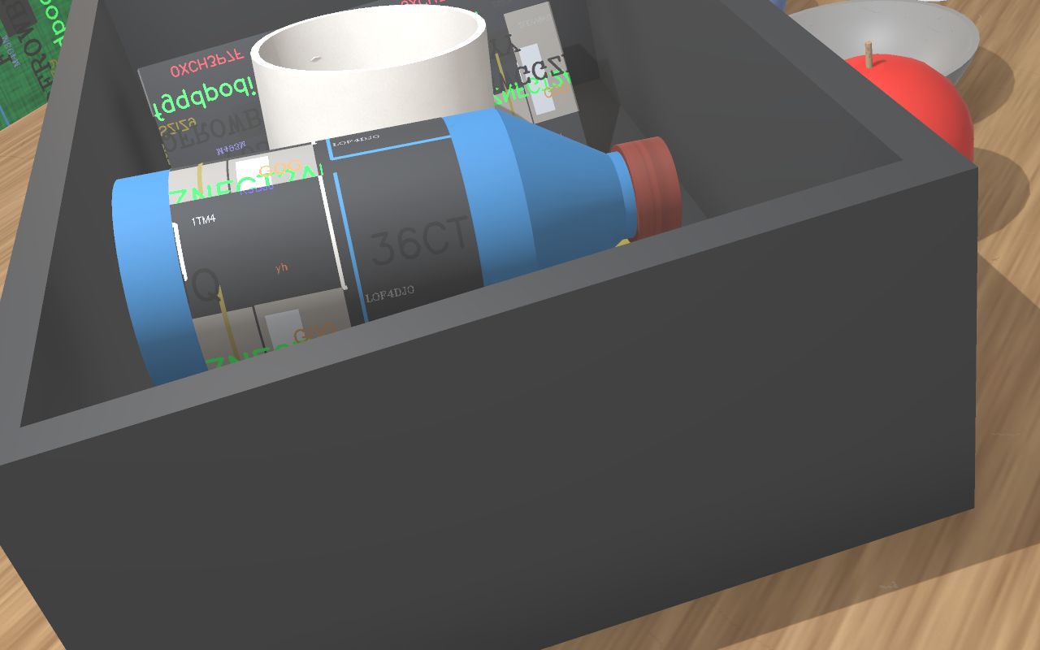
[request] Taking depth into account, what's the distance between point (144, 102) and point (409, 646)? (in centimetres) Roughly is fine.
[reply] Approx. 37cm
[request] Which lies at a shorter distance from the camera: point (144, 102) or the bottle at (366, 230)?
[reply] The bottle at (366, 230)
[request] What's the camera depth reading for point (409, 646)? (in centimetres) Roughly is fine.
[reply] Approx. 35cm
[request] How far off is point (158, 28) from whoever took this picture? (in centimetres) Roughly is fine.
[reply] Approx. 61cm
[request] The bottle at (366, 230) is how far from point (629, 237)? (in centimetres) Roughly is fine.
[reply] Approx. 8cm
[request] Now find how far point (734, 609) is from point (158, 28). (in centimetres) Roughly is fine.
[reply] Approx. 41cm
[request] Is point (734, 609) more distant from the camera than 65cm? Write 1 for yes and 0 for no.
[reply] 0
